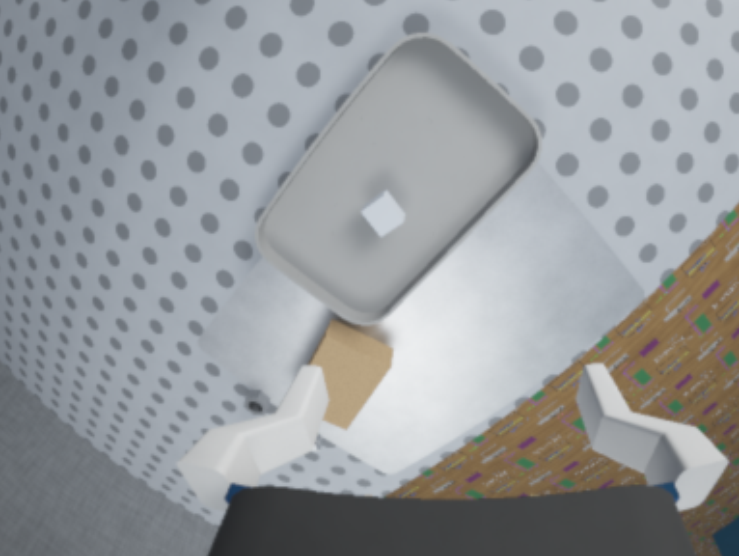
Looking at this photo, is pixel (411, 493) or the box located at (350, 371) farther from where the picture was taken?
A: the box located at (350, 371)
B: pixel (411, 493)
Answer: B
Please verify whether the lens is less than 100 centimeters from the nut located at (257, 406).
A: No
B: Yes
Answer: B
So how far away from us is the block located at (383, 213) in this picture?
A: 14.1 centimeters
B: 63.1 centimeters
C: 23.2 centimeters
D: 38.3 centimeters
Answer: D
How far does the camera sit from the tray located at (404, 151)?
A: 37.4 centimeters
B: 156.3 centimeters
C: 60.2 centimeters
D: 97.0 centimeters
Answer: A
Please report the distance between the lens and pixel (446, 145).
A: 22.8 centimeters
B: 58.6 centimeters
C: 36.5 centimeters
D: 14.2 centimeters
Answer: C
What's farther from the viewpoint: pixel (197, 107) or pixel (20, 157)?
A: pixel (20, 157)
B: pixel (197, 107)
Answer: A
